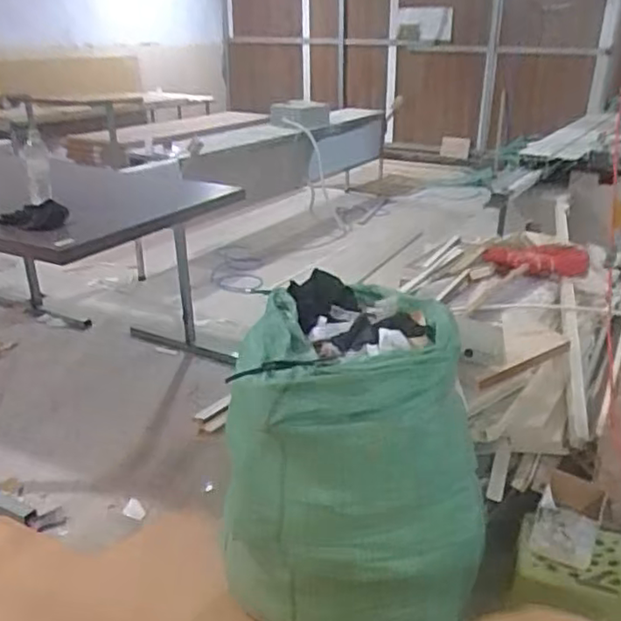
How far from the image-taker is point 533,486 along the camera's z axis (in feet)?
5.493

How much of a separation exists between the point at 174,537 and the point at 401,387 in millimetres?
971

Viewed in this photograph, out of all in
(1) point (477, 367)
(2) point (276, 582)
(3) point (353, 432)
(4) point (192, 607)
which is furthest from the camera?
(1) point (477, 367)

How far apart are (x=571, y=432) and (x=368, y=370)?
0.851m

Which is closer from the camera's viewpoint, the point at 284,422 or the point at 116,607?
the point at 284,422

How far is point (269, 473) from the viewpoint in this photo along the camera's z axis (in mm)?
1416

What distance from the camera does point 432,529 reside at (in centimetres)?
143.4

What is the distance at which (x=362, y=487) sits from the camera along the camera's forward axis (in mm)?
1371

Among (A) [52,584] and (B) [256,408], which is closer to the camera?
(B) [256,408]

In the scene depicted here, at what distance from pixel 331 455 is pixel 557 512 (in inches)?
22.09

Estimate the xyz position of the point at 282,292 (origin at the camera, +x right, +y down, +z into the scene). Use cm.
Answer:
(-7.2, -4.6, 172.3)

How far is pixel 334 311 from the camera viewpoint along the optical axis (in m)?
1.737

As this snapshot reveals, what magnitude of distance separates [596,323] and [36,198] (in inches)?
79.53

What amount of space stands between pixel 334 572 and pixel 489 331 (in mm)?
952

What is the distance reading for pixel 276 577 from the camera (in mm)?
1473

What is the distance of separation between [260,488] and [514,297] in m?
1.466

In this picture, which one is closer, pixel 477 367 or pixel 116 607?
pixel 116 607

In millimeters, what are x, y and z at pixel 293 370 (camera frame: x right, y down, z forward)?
(-35, 127, 1370)

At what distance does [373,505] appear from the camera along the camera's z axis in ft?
4.537

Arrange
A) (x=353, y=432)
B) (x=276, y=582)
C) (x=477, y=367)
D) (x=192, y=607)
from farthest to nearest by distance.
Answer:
(x=477, y=367) → (x=192, y=607) → (x=276, y=582) → (x=353, y=432)

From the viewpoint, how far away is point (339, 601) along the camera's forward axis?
1470mm

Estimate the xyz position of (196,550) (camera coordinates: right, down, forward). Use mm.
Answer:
(-330, 697, 1868)

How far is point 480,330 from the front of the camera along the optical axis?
209.6cm
